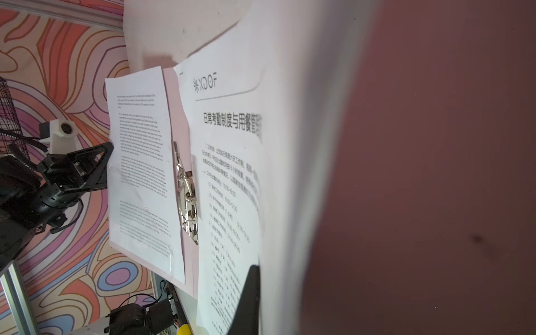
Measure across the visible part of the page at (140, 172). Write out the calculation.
Physical span ≈ 28.9 cm
Edges: (133, 73), (147, 261)
Span in the image = sqrt((147 - 133)^2 + (261 - 73)^2) = 189 px
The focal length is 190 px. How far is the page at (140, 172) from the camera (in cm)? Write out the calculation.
Depth = focal length * physical span / span in the image = 190 * 28.9 / 189 = 29.1 cm
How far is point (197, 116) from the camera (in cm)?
16.2
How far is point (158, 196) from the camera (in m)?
0.279
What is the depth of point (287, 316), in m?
0.092
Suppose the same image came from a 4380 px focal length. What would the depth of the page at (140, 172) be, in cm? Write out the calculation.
Depth = focal length * physical span / span in the image = 4380 * 28.9 / 189 = 669.7 cm
